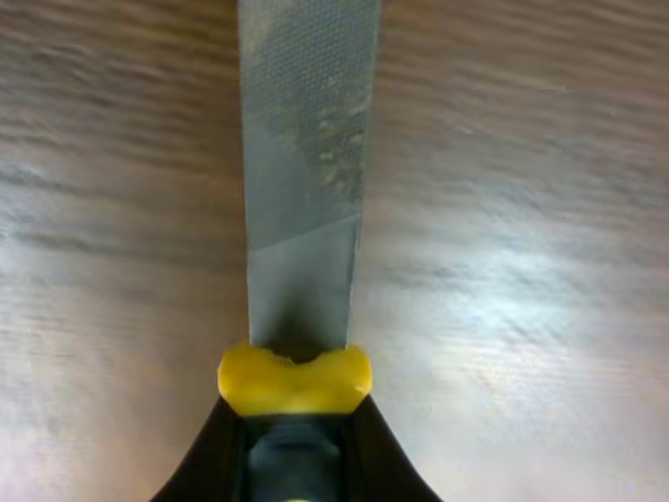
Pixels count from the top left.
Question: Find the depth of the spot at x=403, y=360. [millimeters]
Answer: Approx. 109 mm.

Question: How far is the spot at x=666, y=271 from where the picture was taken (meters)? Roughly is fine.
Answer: Approx. 0.10 m.

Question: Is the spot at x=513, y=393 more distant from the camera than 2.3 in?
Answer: Yes.

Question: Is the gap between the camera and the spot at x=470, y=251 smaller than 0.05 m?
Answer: No.

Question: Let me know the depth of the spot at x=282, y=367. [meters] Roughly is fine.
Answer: Approx. 0.08 m.

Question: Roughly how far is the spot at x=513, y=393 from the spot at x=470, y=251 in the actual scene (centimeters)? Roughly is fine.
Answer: Approx. 5 cm.

